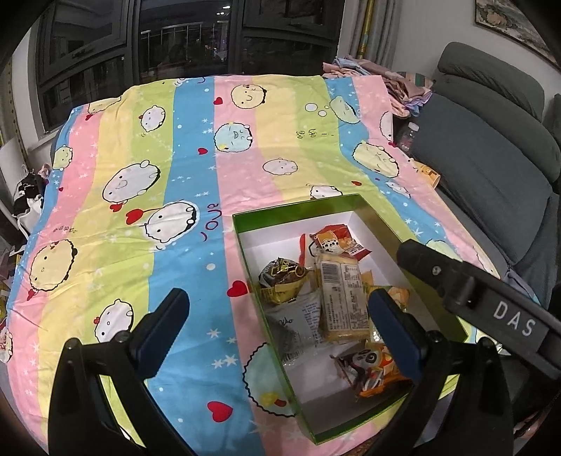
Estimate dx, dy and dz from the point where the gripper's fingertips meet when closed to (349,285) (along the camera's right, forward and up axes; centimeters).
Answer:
(7.7, 9.8, -2.8)

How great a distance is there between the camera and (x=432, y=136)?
0.55 metres

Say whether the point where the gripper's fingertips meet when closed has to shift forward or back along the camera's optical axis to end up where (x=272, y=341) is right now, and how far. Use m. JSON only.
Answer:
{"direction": "forward", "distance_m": 0.035}

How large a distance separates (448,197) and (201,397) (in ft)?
2.65

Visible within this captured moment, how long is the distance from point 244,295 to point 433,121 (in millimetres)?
822

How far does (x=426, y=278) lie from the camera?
94 millimetres

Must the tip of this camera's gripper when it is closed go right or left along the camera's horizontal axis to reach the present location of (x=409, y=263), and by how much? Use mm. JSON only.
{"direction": "right", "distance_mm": 76}

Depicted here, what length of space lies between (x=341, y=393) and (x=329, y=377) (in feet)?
0.08

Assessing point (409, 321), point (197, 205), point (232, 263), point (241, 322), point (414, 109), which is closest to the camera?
point (409, 321)

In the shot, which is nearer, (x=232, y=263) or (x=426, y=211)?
(x=232, y=263)

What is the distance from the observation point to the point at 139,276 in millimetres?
263

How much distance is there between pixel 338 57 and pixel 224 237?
4.665ft

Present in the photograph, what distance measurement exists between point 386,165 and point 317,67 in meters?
1.07

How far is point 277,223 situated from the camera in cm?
30.5

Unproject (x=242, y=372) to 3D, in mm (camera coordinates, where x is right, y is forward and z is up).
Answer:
(-42, 193, -154)

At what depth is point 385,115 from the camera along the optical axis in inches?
23.28

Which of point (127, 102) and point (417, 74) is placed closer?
point (127, 102)

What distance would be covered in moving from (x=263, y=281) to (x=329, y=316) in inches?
3.23

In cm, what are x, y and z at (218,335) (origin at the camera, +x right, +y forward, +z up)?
(-7.3, 22.3, -12.3)

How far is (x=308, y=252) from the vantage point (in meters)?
0.30

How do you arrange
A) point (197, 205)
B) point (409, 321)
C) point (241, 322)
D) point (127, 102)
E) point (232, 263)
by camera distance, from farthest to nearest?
point (127, 102) → point (197, 205) → point (232, 263) → point (241, 322) → point (409, 321)

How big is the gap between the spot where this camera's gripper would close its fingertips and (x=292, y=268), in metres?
0.10

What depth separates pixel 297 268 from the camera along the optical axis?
0.24m

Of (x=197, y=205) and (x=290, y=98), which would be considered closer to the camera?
(x=197, y=205)

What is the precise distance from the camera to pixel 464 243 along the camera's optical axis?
0.39 meters

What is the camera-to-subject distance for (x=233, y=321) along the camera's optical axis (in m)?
0.24

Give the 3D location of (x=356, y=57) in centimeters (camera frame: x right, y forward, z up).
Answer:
(43.6, 88.9, 99.4)
